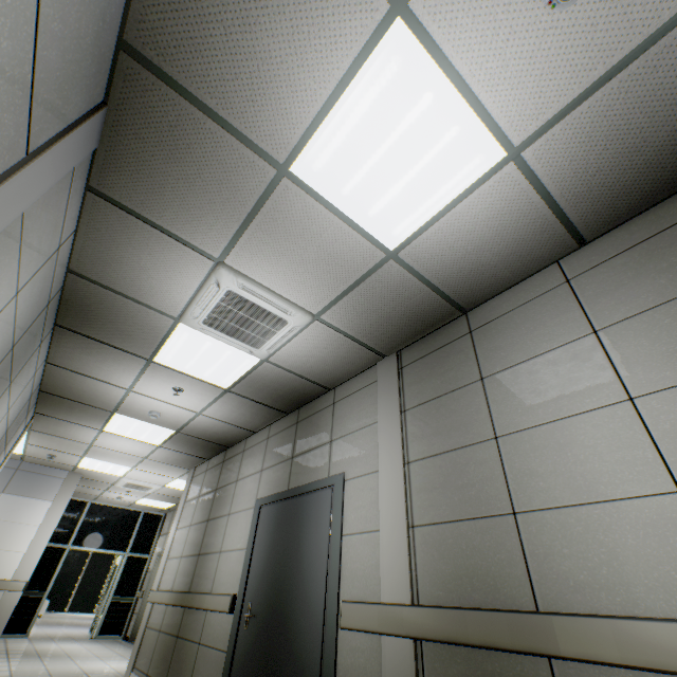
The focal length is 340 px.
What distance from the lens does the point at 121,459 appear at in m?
7.23

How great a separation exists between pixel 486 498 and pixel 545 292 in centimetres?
158

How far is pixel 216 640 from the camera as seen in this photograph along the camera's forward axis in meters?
3.99

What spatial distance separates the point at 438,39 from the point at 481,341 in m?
2.05

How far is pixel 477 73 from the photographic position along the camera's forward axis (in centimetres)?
174

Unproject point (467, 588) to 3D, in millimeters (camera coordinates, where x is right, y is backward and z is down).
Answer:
(808, -2127, 1572)

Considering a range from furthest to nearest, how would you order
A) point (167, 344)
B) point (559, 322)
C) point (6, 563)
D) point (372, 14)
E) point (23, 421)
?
point (6, 563) → point (23, 421) → point (167, 344) → point (559, 322) → point (372, 14)

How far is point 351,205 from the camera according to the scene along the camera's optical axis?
2.35m

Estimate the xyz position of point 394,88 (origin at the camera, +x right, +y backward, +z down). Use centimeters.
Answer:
(30, -181, -134)

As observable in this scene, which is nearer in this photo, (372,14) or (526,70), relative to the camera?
(372,14)

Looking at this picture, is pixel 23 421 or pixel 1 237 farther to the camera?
pixel 23 421

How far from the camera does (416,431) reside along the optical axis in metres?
3.00

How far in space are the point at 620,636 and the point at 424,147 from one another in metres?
2.63

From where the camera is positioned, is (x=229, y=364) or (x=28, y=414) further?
(x=28, y=414)

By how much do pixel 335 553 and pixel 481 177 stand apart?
3263 millimetres

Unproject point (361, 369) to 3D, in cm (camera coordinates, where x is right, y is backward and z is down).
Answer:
(27, -397, 37)

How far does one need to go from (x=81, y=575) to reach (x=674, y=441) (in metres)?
27.1

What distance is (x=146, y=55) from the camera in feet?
5.77

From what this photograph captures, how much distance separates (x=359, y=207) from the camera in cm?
236

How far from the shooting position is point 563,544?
6.07ft

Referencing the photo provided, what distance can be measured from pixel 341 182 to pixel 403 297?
1174 millimetres

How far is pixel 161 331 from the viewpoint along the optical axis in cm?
361

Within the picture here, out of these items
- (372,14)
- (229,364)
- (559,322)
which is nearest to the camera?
(372,14)
